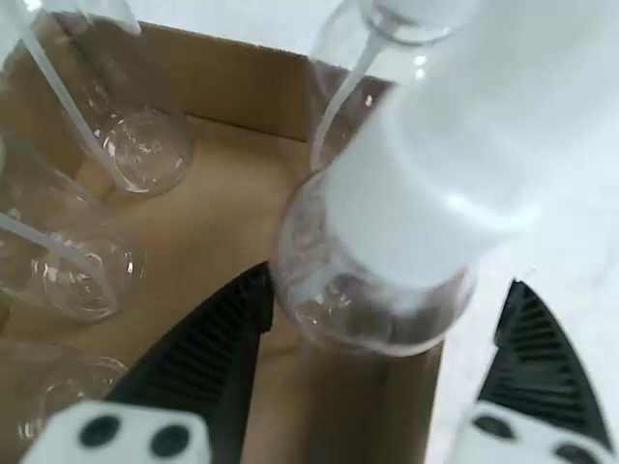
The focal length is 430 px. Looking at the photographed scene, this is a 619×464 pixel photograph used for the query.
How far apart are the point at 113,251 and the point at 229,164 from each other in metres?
0.060

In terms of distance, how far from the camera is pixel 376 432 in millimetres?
158

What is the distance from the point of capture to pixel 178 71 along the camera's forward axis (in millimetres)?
169

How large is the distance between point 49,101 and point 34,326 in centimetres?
8.5

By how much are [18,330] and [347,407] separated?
0.127 metres

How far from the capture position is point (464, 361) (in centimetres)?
16.9

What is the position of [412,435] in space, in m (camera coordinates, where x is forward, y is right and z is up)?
(0.113, 0.024, -0.052)

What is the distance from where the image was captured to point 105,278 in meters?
0.171

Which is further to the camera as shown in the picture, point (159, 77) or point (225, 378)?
point (159, 77)

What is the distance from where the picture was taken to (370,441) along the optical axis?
157 millimetres

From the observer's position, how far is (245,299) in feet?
0.371

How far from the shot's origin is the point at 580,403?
0.259 feet

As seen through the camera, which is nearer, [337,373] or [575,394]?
[575,394]

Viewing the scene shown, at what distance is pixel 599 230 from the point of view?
19.1 cm

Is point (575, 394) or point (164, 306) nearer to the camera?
point (575, 394)

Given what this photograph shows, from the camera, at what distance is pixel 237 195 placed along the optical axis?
190 mm

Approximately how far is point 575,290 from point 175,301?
162 millimetres

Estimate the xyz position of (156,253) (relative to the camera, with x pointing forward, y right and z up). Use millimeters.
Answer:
(178, -66, -9)

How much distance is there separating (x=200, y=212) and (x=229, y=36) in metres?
0.101

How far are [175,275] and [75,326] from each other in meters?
0.040

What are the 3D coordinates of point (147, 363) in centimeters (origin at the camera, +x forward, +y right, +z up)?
(9.1, -3.5, -2.7)
